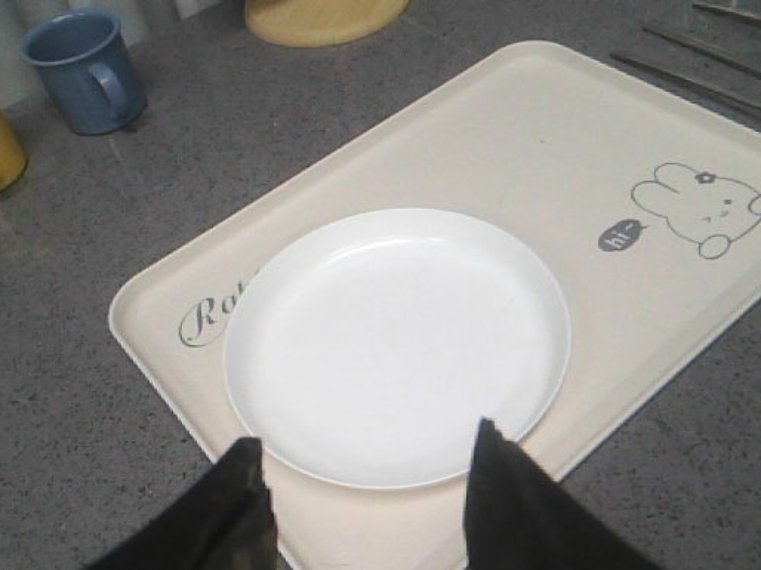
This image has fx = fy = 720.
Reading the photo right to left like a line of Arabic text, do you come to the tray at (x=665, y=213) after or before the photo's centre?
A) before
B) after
A)
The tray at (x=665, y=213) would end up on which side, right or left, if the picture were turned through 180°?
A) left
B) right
A)
